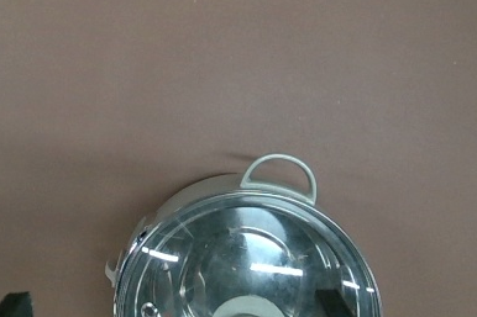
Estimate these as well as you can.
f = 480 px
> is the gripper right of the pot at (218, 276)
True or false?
false
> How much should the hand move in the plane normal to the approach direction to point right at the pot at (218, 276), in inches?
right 1.1 in, down 6.0 in
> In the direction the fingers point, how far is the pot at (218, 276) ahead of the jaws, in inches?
about 14.1 in
